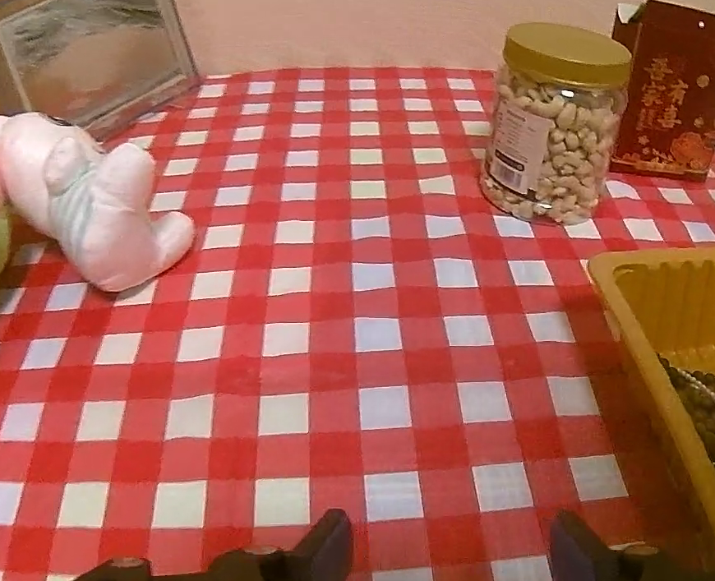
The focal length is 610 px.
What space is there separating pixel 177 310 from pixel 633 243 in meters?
0.333

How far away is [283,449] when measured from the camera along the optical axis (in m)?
0.309

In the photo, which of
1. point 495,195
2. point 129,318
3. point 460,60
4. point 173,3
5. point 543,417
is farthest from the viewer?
point 460,60

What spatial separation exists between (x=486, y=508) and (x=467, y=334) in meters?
0.118

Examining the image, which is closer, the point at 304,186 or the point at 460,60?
the point at 304,186

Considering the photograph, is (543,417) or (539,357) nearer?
(543,417)

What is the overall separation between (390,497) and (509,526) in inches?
2.35

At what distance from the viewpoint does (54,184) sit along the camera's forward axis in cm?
35.0

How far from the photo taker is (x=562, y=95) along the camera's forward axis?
39.1cm

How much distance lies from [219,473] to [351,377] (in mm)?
92

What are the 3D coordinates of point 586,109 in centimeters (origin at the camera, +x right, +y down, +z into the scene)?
(15.4, -13.0, 39.4)

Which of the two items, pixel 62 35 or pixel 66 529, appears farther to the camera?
pixel 62 35

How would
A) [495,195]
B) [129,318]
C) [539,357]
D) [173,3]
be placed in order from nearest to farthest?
[539,357] → [129,318] → [495,195] → [173,3]

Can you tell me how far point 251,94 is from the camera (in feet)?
2.086

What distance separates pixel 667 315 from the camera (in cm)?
33.8

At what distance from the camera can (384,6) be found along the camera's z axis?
25.32 inches

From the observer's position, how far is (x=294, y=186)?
496mm

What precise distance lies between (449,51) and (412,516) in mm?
562

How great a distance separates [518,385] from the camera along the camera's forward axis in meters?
0.338

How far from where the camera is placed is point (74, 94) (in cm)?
52.8

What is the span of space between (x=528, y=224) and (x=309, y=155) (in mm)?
202

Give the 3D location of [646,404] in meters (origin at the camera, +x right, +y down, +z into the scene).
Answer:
(0.162, 0.062, 0.315)

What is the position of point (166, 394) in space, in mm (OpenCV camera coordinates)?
(-111, 56, 337)
